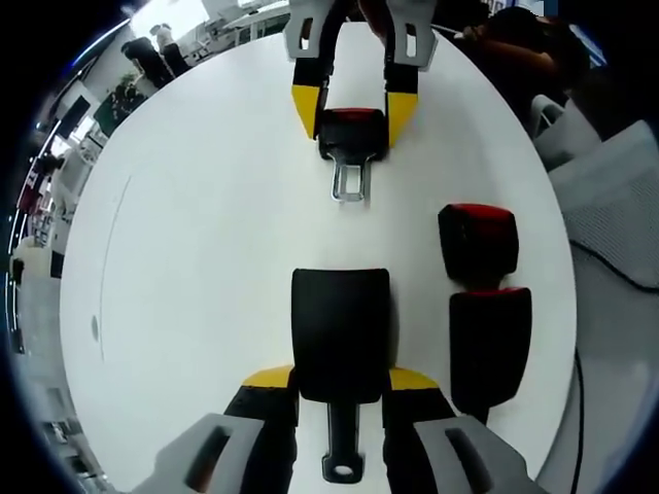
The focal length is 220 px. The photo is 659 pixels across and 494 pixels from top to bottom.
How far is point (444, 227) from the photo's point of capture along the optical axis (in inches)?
4.91

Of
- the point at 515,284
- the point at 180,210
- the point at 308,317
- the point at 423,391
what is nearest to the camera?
the point at 423,391

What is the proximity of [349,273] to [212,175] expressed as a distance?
0.169 metres

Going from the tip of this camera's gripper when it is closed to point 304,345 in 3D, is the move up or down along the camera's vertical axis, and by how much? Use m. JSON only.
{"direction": "up", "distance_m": 0.019}

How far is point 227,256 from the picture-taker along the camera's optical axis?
151mm

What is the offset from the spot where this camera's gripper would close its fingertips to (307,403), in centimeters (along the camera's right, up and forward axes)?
(-2.5, -3.5, 0.8)

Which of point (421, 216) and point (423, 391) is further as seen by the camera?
point (421, 216)

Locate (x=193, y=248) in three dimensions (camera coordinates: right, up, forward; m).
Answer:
(-0.125, 0.013, 0.157)

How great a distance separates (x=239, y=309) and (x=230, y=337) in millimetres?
23

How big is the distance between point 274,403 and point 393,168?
16.6 centimetres

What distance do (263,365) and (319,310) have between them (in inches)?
2.76

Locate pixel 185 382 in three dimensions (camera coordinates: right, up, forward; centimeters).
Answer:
(-13.2, -10.2, 13.3)

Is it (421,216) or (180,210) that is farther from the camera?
(180,210)

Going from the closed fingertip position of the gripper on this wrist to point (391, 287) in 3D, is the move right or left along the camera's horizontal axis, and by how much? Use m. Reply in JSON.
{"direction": "right", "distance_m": 0.030}

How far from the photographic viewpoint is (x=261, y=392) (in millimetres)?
73

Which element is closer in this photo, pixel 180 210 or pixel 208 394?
pixel 208 394

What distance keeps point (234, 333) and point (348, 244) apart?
0.338ft

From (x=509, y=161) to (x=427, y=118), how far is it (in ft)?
0.297

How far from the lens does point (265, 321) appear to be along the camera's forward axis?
138mm

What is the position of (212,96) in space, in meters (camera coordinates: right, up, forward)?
(-0.194, 0.257, 0.217)

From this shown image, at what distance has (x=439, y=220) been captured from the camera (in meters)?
0.133

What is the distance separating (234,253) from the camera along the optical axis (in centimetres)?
15.1

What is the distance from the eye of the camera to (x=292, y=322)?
0.341ft

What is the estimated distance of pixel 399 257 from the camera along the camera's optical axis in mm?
139

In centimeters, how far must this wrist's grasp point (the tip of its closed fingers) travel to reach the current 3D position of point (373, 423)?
5.1

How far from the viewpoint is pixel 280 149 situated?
16.9 cm

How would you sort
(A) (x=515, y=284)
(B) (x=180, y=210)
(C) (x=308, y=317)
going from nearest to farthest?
(C) (x=308, y=317) → (A) (x=515, y=284) → (B) (x=180, y=210)
